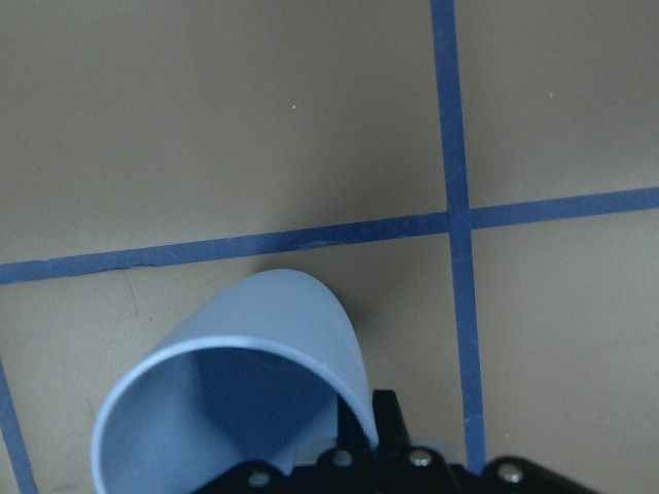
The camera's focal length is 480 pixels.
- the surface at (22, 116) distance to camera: 21 cm
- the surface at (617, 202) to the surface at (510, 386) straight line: 10 cm
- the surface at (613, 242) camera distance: 22 cm
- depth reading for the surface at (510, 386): 24 cm
